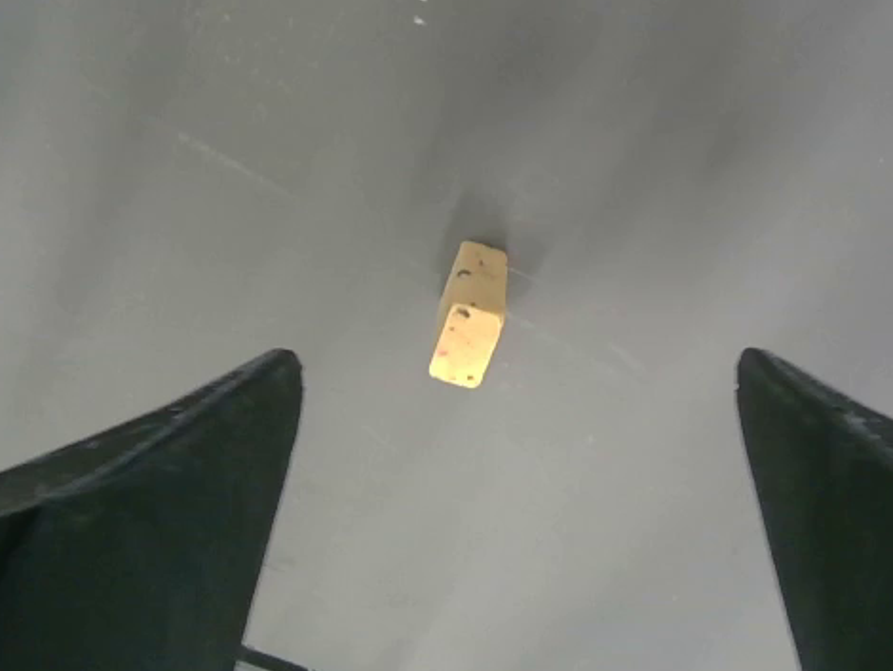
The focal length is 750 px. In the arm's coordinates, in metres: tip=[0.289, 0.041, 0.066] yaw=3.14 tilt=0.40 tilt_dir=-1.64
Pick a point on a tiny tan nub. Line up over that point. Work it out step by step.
Tiny tan nub: at (470, 316)
Where the gripper would land: (514, 273)
Error right in the picture ~ -0.010 m
Error up in the picture ~ -0.002 m
Picture right, in the arm's axes = (cos(yaw), sin(yaw)) = (cos(3.14), sin(3.14)) = (-1.000, 0.002)
Picture up, in the arm's axes = (-sin(yaw), cos(yaw)) = (-0.002, -1.000)
Move = error right * picture right + error up * picture up = -0.010 * (-1.000, 0.002) + (-0.002) * (-0.002, -1.000) = (0.010, 0.002) m
New position = tip + move = (0.289, 0.041) + (0.010, 0.002) = (0.299, 0.043) m
Distance to move = sqrt(0.010**2 + 0.002**2) = 0.010 m
Lined up already (within 0.02 m)? 0.010 < 0.02, so yes
